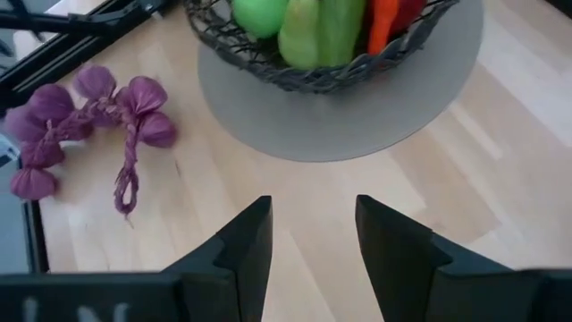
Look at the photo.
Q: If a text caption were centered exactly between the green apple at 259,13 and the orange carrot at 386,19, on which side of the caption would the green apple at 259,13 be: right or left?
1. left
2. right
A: 1
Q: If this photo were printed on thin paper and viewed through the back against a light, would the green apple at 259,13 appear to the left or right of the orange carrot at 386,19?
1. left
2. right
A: 2
